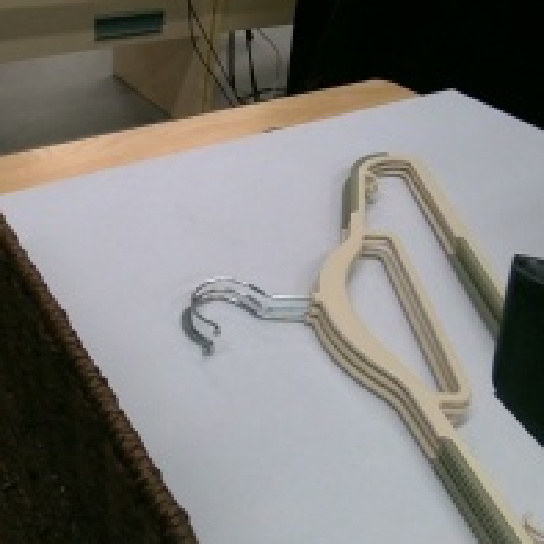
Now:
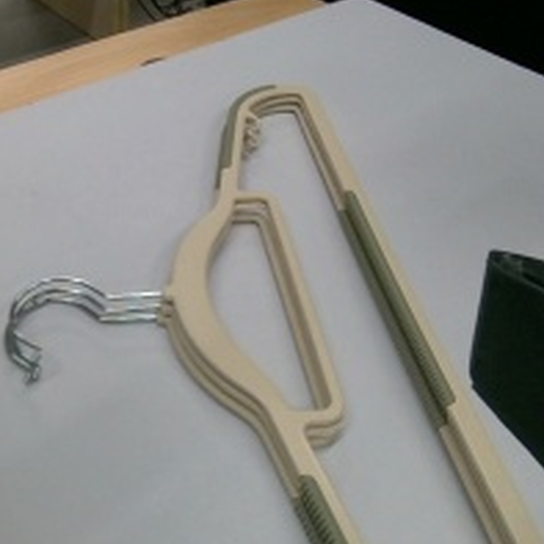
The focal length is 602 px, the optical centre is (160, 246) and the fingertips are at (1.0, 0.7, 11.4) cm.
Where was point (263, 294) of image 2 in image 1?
[390, 309]
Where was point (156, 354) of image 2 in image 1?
[307, 345]
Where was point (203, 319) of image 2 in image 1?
[348, 320]
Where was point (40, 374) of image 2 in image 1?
[214, 349]
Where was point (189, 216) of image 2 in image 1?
[323, 247]
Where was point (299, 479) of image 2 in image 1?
[439, 441]
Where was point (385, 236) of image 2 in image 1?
[493, 273]
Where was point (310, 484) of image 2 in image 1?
[449, 445]
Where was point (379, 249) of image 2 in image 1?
[491, 283]
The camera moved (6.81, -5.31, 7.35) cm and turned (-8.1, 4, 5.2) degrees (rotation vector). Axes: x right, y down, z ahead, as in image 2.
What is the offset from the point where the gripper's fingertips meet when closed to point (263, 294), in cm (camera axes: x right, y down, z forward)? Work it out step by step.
Same point in image 1: (390, 309)
Lens distortion: small
Without the rotation = (390, 309) rotated by (8.1, -4, -5.2) degrees = (343, 205)
Shift in y = 205 − 294 = -89 px
Pixels from centre = 205 − 246 = -41 px
Depth = (focal length × move down − pixels from centre × move ahead) ÷ shift = (602 × (-5.31) − (-41) × 7.35) ÷ (-89) = (-3196.62 − (-301.35)) ÷ (-89) = -2895.27 ÷ (-89) = 32.5 cm
Right of the camera = (x − centre x) × depth ÷ focal length = (263 − 160) × 32.5 ÷ 602 = 5.6 cm
Down from the camera = (y − centre y) × depth ÷ focal length = (294 − 246) × 32.5 ÷ 602 = 2.6 cm
Offset = (right, down, depth) − fingertips = (5.6, 2.6, 32.5) − (1.0, 0.7, 11.4) = (4.6, 1.9, 21.1) cm
If I closed now, would that point be between the fingertips? no
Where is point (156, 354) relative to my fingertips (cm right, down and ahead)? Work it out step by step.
Same point in image 1: (307, 345)
Lens distortion: small
Without the rotation = (307, 345) rotated by (8.1, -4, -5.2) degrees = (266, 247)
Shift in x = 266 − 156 = 110 px
Pixels from centre = 266 − 160 = 106 px
Depth = (focal length × move right − pixels from centre × move ahead) ÷ shift = (602 × 6.81 − 106 × 7.35) ÷ 110 = (4099.62 − 779.1) ÷ 110 = 3320.52 ÷ 110 = 30.2 cm
Right of the camera = (x − centre x) × depth ÷ focal length = (156 − 160) × 30.2 ÷ 602 = -0.2 cm
Down from the camera = (y − centre y) × depth ÷ focal length = (354 − 246) × 30.2 ÷ 602 = 5.4 cm
Offset = (right, down, depth) − fingertips = (-0.2, 5.4, 30.2) − (1.0, 0.7, 11.4) = (-1.2, 4.7, 18.8) cm
If I closed now, would that point be between the fingertips? no
